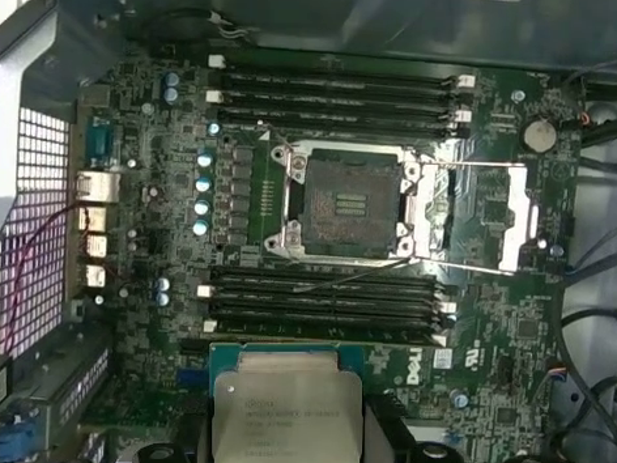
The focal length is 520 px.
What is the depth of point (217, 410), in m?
0.143
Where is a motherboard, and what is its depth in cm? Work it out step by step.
Location: (378, 204)
Edges: (83, 249), (565, 264)
Apparent size = sqrt((565 - 83)^2 + (264 - 249)^2) = 482 px
Physical size: about 30.4 cm
Distance = focal length * physical size / apparent size = 520 * 30.4 / 482 = 32.8 cm
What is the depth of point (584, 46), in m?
0.268
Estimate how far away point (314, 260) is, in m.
0.327
